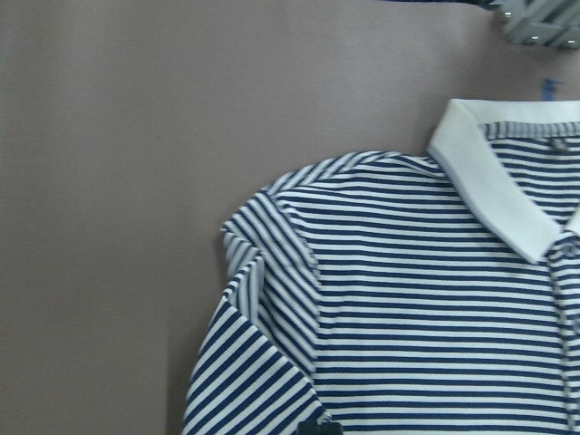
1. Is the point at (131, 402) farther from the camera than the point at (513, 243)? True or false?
false
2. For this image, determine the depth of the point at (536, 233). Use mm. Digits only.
279
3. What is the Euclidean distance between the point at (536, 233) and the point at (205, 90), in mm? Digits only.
236
